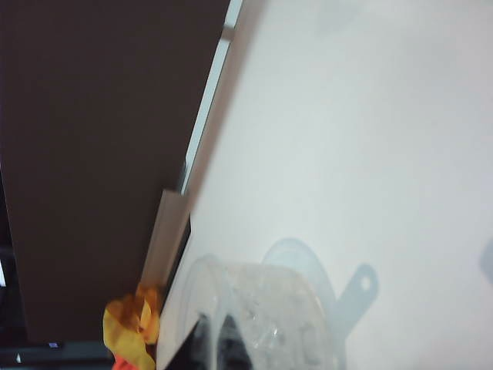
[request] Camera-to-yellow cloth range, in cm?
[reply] 90.9
